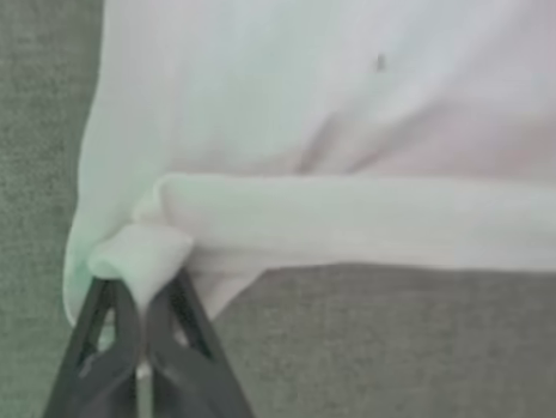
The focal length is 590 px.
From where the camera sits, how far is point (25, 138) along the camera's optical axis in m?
0.101

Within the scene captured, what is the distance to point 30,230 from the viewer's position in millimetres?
105

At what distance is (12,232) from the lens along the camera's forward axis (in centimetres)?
10.4

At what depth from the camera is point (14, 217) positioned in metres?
0.104

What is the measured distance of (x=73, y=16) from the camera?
98 millimetres

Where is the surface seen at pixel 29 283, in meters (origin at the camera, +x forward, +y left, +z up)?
(0.108, 0.048, -0.015)

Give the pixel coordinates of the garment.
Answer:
(340, 6)

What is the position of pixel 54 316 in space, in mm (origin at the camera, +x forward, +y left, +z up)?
(111, 44, -22)

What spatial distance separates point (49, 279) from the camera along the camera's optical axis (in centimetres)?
10.8

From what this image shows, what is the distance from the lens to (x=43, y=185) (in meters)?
0.104

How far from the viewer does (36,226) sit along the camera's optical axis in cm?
10.5
